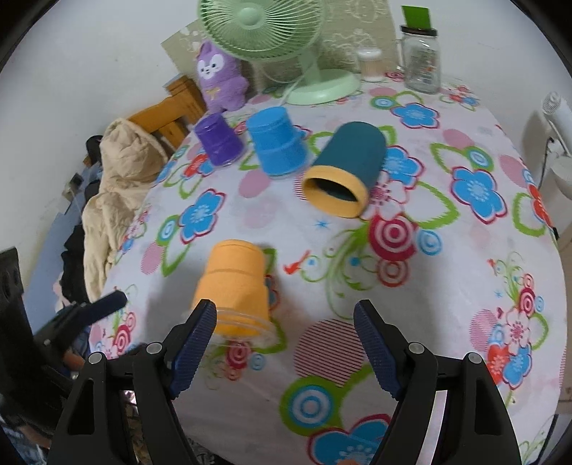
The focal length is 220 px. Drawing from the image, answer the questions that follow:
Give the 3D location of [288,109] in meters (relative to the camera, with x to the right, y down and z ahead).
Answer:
(0.005, -0.252, 0.404)

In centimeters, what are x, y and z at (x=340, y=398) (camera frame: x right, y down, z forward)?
(4.4, 13.1, 13.7)

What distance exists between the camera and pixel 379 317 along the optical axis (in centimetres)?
9.1

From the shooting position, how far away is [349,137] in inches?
8.27

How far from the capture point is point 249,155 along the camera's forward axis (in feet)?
1.145

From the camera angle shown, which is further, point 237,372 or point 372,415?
point 237,372

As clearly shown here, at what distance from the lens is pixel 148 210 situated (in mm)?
385

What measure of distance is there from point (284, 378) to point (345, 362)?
54 millimetres

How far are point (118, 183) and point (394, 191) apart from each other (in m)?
0.852

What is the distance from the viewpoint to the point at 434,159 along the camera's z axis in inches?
8.83

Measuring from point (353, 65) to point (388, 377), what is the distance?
59.7cm

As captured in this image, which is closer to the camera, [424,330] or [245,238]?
[424,330]

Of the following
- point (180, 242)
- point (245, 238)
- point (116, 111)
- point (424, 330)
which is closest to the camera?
point (424, 330)

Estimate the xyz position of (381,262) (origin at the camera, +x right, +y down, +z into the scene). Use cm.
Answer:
(8.7, 2.6, 18.7)

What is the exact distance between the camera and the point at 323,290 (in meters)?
0.193

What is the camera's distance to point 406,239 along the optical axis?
18.9 centimetres

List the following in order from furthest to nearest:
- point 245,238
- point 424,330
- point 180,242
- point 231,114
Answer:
point 231,114 > point 180,242 > point 245,238 > point 424,330

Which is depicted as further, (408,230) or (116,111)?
(116,111)

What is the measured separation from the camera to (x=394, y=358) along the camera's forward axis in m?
0.064

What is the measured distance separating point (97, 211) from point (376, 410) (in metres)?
0.786

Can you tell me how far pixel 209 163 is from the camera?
1.266ft

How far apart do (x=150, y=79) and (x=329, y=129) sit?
652mm

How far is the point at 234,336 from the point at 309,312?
7.5 cm
